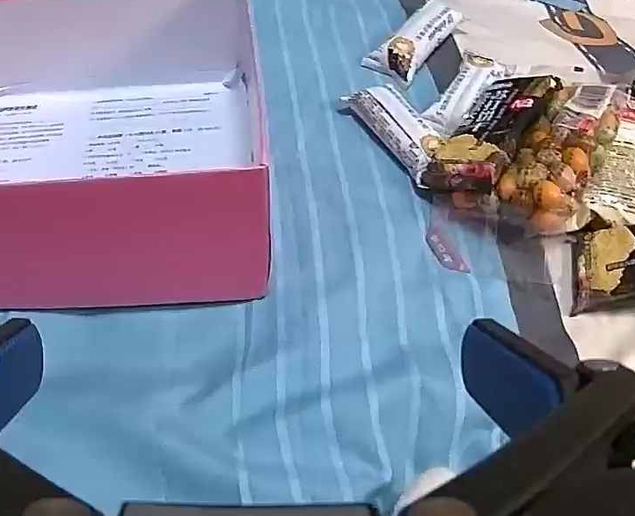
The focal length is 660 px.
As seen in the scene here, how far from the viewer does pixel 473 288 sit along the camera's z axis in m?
0.398

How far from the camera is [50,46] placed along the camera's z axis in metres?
0.446

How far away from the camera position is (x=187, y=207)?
307mm

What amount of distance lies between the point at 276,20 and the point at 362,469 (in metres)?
0.401

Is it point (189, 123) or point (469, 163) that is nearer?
point (469, 163)

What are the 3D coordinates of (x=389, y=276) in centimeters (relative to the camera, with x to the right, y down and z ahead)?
(4.4, 1.1, 40.1)

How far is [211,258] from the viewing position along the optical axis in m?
0.343

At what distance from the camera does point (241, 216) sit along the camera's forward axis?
0.320 m

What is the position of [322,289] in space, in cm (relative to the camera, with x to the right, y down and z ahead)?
(0.3, 1.9, 39.1)

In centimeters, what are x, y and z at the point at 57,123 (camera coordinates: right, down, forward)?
(-19.7, -10.0, 46.4)

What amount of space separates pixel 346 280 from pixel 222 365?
0.092 m

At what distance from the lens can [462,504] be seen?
0.219 ft

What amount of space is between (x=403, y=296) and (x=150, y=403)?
159 millimetres

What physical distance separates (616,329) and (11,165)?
42.6cm

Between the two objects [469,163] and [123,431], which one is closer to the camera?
[123,431]

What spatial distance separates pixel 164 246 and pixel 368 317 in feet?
0.416

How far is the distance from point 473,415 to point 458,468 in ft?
0.098

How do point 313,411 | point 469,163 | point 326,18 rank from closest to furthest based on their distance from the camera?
1. point 313,411
2. point 469,163
3. point 326,18

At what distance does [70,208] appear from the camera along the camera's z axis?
0.976ft

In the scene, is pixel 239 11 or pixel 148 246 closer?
pixel 148 246

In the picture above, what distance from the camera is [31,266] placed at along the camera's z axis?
0.332 meters

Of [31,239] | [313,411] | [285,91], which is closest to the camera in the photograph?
[31,239]

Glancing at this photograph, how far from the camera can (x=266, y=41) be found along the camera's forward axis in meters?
0.540
